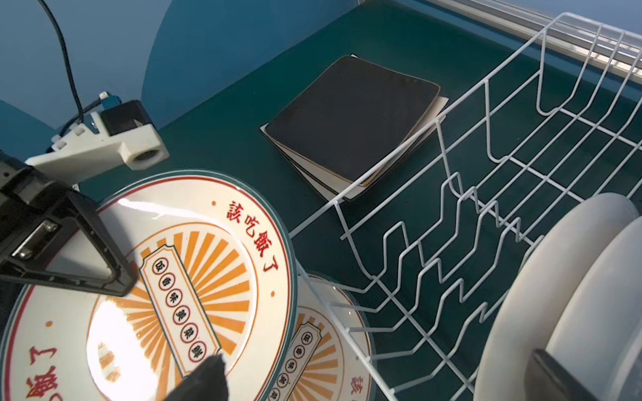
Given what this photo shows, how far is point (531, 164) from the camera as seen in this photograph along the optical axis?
0.396 meters

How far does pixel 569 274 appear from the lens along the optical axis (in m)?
0.176

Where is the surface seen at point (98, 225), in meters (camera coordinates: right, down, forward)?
(-0.160, 0.015, 0.276)

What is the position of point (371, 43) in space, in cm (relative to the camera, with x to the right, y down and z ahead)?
(10.5, -29.6, 65.3)

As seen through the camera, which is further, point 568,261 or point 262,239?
point 262,239

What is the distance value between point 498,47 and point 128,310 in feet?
1.984

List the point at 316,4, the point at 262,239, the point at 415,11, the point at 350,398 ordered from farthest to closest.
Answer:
the point at 316,4
the point at 415,11
the point at 350,398
the point at 262,239

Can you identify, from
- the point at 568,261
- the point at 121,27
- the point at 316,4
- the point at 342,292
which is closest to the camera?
the point at 568,261

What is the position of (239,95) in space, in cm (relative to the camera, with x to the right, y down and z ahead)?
(-15.2, -19.5, 67.5)

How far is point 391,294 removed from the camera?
366mm

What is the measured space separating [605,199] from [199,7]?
2.308ft

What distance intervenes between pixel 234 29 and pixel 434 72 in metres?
0.418

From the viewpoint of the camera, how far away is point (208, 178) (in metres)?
0.281

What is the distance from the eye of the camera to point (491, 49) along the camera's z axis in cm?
54.4

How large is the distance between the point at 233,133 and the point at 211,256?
0.384 m

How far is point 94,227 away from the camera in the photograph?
10.72 inches

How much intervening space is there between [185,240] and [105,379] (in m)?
0.098

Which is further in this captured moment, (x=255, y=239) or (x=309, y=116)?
(x=309, y=116)

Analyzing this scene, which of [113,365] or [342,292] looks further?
[342,292]

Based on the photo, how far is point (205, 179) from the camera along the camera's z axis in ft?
0.925

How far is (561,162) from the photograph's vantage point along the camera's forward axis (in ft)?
1.246

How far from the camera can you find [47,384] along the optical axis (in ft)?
0.862

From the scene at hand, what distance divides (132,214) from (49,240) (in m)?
0.050
